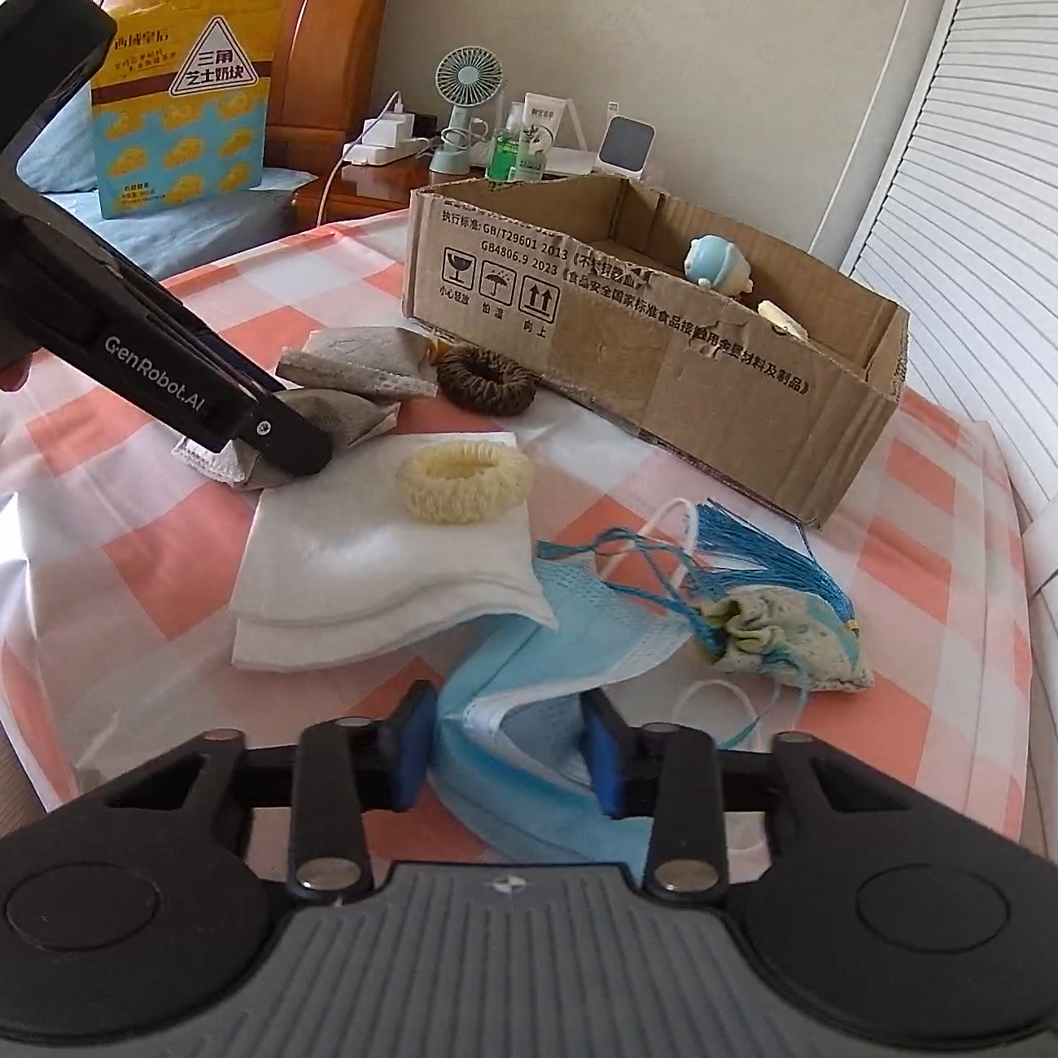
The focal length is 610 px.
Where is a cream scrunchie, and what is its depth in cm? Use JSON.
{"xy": [482, 487], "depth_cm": 19.3}
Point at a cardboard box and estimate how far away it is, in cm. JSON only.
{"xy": [563, 277], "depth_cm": 25.2}
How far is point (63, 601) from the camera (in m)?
0.16
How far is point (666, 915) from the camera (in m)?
0.05
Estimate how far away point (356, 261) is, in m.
0.37
